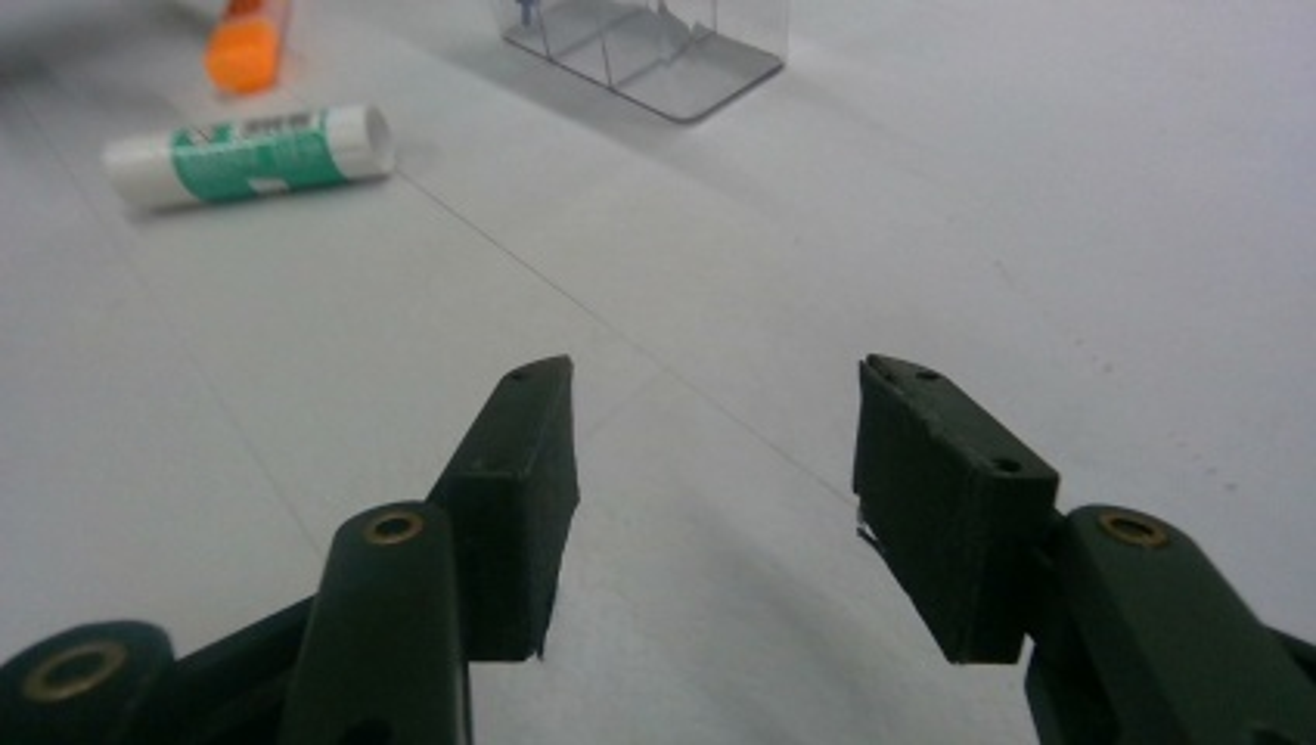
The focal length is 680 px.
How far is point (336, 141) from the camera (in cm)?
23.5
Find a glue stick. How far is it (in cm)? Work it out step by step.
Pixel: (249, 159)
Endpoints: (108, 178), (388, 139)
Apparent span = √((388 − 108)² + (178 − 139)²) = 283 px
True span ≈ 10.0 cm
Distance from the camera = focal length × true span / apparent span = 680 × 10.0 / 283 = 24.0 cm
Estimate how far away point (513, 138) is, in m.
0.258
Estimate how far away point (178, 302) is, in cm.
22.1
